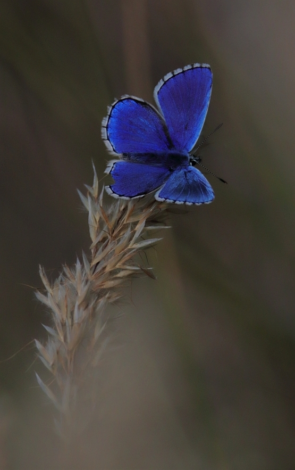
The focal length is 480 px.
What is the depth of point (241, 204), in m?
0.10
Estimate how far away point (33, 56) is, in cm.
10.4
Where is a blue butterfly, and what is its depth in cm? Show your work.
Position in the image: (160, 139)
Edge pixels: (142, 196), (184, 67)
Span in the image = √((184 − 142)² + (196 − 67)²) = 136 px
Actual span ≈ 2.5 cm
Depth = focal length × actual span / span in the image = 480 × 2.5 / 136 = 8.8 cm
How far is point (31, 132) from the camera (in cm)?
10.8
